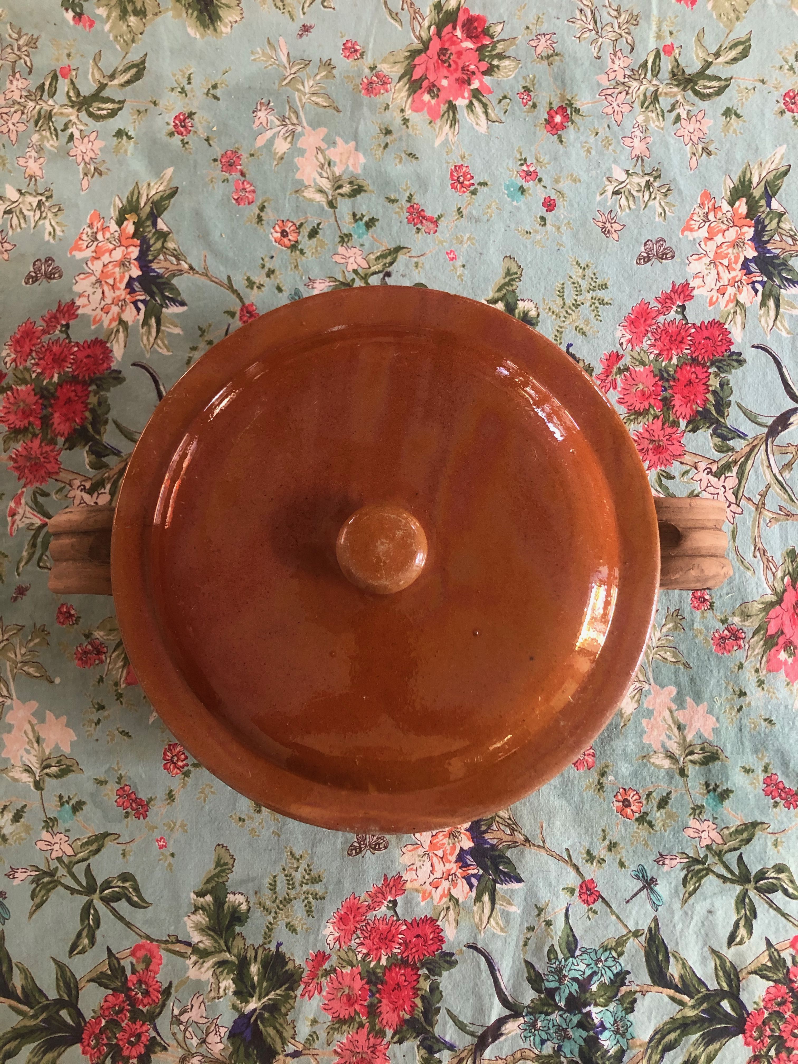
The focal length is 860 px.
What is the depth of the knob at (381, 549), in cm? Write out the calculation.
Edges: (336, 549), (427, 549)
Real size ≈ 3.7 cm
Apparent size = 427 − 336 = 91 px
Distance = focal length × real size / apparent size = 860 × 3.7 / 91 = 35.0 cm
